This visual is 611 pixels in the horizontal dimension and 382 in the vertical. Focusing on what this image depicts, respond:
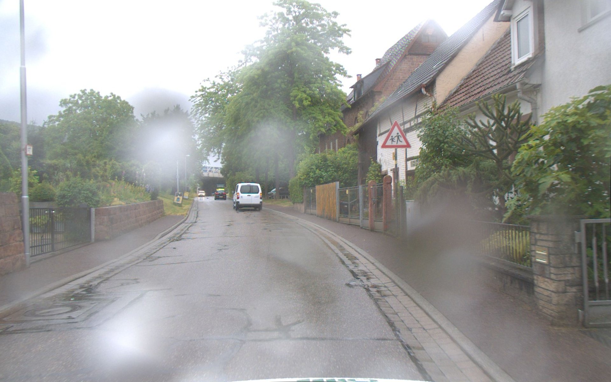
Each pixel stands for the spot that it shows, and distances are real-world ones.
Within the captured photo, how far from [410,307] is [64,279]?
6.03 meters

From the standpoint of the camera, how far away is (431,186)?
34.8 feet

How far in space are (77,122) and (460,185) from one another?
65.4 meters

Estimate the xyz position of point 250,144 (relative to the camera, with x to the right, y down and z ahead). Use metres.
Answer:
(-5.68, -3.90, 48.59)

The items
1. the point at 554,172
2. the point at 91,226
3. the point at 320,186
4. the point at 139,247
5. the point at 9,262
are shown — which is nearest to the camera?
the point at 554,172

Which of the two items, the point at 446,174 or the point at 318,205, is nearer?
the point at 446,174

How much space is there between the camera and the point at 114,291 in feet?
26.0

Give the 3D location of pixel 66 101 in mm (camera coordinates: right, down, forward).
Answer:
(-33154, -11190, 69688)

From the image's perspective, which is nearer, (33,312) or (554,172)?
(554,172)

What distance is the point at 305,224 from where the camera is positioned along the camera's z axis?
69.1 feet

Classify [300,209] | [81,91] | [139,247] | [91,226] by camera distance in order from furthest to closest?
1. [81,91]
2. [300,209]
3. [91,226]
4. [139,247]

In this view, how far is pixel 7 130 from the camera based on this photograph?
26.5 meters

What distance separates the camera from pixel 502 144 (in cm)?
951

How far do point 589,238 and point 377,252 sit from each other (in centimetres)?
581

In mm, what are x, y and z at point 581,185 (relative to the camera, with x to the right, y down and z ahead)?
(3168, -28, 6002)

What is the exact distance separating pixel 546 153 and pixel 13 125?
1108 inches

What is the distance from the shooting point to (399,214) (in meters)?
14.1

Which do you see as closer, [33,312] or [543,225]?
[543,225]

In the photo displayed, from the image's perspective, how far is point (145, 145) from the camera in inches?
1364

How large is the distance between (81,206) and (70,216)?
1.65 ft

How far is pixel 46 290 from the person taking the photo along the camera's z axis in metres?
8.06

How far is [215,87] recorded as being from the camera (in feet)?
214

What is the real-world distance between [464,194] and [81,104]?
2692 inches
